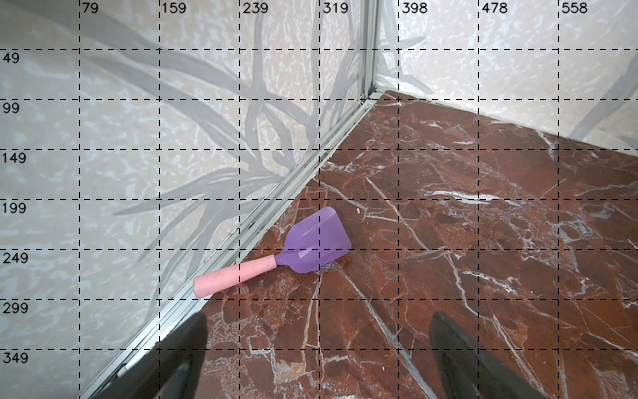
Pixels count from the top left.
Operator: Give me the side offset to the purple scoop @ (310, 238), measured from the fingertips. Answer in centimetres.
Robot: 0.6 centimeters to the left.
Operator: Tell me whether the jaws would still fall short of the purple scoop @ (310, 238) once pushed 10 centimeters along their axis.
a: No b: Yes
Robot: b
